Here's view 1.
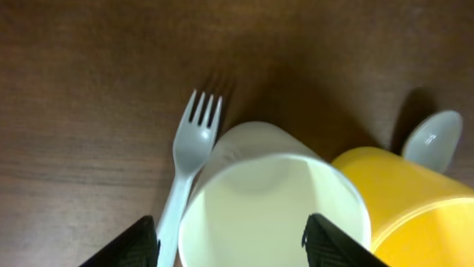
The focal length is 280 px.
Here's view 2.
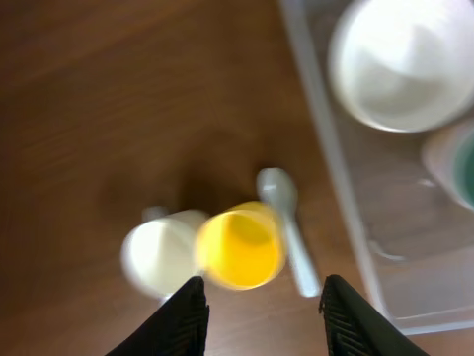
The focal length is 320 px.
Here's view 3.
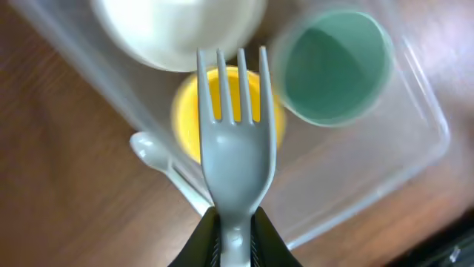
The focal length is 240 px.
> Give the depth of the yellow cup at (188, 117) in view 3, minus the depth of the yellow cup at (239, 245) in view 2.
-157 mm
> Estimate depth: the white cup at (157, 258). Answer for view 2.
342 mm
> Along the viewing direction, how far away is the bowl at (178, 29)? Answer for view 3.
223 mm
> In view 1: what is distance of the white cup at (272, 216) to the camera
171 mm
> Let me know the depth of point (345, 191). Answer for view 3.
313 mm
